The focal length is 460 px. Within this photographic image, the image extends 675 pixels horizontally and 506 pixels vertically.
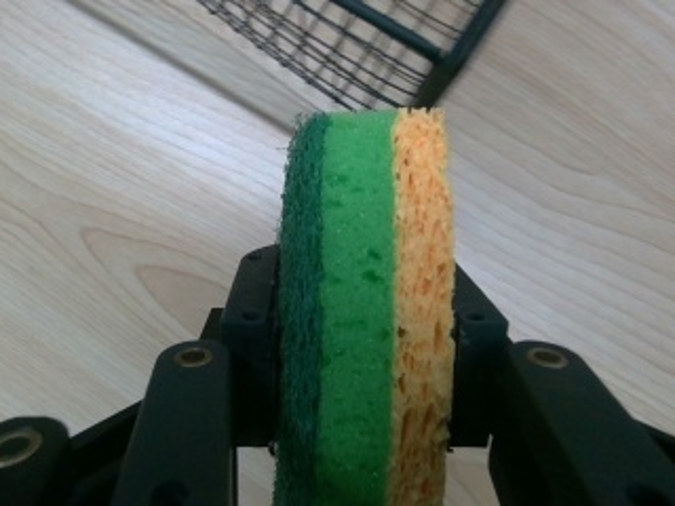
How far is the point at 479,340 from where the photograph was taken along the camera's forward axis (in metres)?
0.08

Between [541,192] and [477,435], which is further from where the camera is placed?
[541,192]

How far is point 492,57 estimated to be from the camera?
0.638 ft

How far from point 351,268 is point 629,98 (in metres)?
0.18

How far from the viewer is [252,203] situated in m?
0.19

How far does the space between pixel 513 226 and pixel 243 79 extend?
12.7cm

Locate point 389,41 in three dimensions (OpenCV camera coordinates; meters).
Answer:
(0.021, -0.089, 0.193)

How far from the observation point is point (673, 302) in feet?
0.62

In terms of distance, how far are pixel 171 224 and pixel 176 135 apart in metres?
0.04

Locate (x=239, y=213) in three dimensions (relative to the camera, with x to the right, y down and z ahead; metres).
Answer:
(-0.041, -0.016, 0.187)

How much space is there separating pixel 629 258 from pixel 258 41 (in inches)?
6.90

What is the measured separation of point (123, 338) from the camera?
0.599 ft

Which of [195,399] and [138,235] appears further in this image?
[138,235]

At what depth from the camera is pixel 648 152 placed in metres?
0.19

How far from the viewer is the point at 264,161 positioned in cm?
18.9

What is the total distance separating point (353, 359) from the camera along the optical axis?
2.74 inches

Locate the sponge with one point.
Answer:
[365,306]
